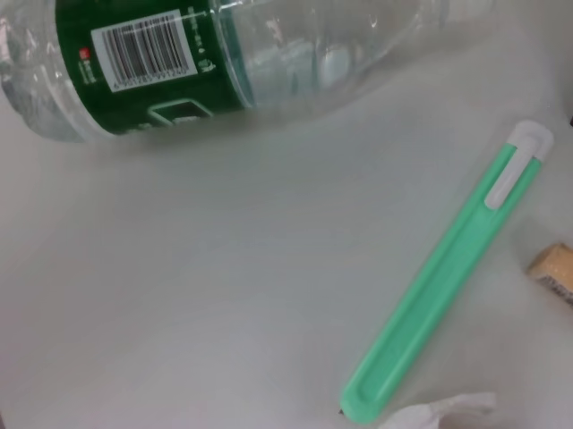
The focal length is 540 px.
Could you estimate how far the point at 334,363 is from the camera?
206 millimetres

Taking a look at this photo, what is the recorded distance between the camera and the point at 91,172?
0.237 meters

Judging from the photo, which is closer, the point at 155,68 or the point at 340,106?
the point at 155,68

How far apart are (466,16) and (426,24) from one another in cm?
1.6

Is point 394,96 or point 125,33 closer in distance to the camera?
point 125,33

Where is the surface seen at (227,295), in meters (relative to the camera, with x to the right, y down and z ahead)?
(-0.026, 0.032, 0.218)

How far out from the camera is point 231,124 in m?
0.231

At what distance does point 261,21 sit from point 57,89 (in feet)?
0.252

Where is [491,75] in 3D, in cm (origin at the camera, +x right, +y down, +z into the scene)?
(8.0, -5.6, 21.8)

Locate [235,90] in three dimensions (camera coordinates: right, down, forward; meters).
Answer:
(-0.021, -0.046, 0.200)

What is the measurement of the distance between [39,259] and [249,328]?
96mm

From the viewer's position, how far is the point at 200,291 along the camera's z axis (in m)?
0.220

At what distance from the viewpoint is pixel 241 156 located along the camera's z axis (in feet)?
0.747

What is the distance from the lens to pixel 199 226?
0.737 ft

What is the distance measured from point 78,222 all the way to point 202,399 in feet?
0.301

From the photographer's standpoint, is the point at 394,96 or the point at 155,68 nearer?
the point at 155,68

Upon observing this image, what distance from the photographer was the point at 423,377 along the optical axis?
7.88 inches

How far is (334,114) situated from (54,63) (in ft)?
0.350

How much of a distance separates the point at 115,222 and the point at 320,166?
9.0 centimetres

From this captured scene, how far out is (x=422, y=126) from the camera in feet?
0.717

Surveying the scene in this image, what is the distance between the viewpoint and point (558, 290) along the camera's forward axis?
18.9cm
